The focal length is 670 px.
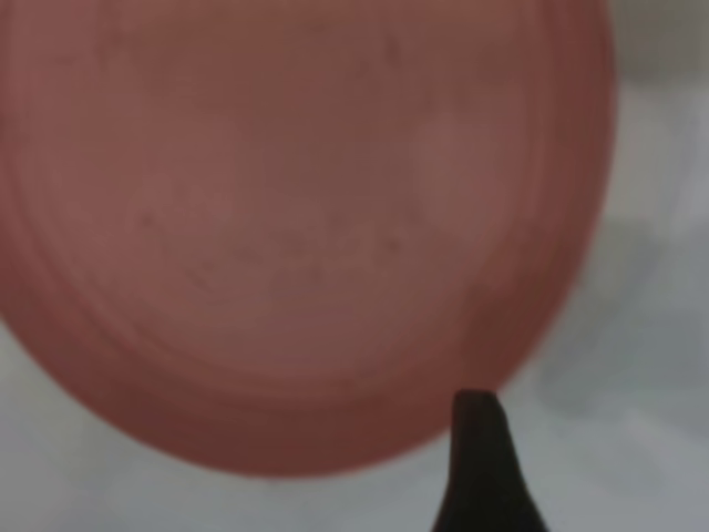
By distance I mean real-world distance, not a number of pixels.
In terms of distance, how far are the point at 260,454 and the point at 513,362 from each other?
0.278ft

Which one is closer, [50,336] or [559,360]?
[559,360]

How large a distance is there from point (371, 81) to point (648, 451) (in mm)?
130

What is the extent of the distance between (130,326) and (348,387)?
80 millimetres

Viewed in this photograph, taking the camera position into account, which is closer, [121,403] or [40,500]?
[121,403]

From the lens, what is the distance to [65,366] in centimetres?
23.2

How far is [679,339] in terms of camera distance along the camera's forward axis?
0.597 ft

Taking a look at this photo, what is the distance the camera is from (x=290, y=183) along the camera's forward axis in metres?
0.206

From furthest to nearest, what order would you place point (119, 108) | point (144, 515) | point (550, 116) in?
point (144, 515), point (119, 108), point (550, 116)

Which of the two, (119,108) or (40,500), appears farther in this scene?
(40,500)

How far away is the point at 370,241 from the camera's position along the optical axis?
0.659ft

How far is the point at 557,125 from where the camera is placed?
17.4 centimetres

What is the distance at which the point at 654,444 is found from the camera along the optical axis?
19.0 cm

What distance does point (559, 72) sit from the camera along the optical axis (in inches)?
6.75

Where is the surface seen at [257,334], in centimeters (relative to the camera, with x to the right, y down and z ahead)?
(-3.0, 2.0, 22.0)

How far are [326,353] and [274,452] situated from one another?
0.036 m

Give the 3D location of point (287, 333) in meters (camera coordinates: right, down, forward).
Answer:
(-0.020, 0.020, 0.216)

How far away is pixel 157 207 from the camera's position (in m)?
0.222

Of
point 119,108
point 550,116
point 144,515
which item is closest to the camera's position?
point 550,116

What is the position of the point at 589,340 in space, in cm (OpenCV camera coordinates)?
(6.8, 1.9, 19.0)

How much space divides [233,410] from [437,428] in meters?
0.069

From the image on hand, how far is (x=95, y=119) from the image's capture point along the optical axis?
222mm

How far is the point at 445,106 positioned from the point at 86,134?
0.119m
